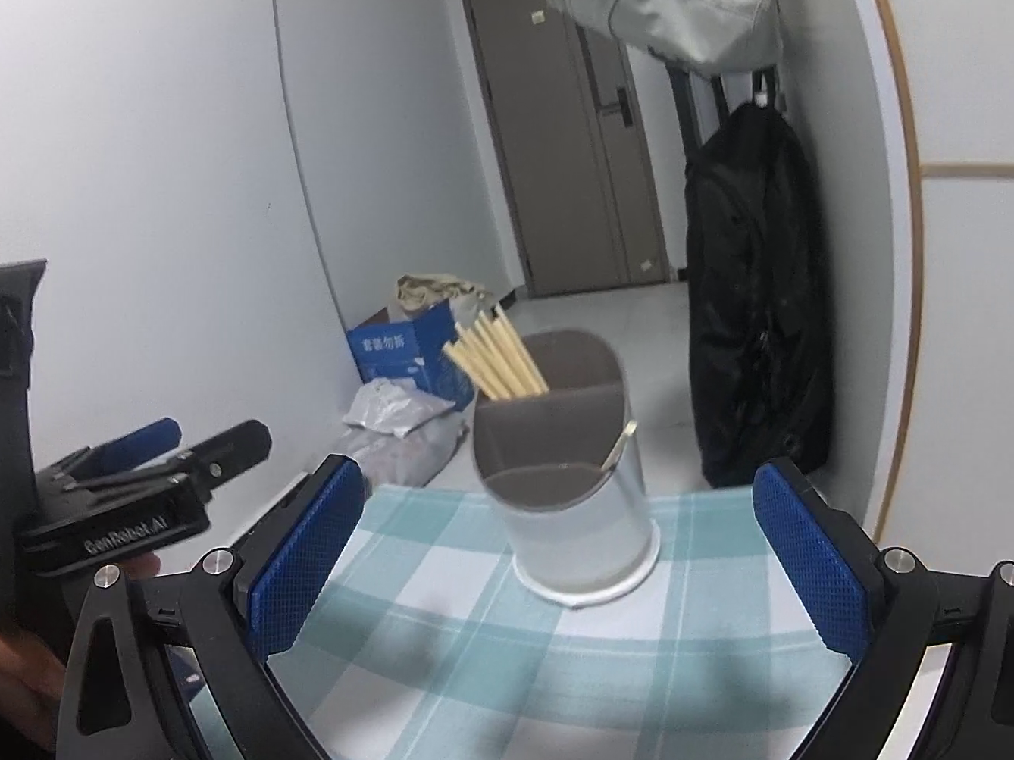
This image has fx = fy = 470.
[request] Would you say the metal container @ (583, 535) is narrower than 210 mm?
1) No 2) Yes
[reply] 2
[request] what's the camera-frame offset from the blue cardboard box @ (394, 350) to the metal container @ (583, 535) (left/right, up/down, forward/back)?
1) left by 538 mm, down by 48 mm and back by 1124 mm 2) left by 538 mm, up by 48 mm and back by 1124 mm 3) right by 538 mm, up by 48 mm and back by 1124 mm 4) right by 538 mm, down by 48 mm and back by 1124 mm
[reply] 4
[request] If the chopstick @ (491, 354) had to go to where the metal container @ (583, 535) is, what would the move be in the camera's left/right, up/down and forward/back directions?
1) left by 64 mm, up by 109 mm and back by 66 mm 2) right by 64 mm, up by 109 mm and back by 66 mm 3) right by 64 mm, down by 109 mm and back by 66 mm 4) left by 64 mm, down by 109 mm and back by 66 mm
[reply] 3
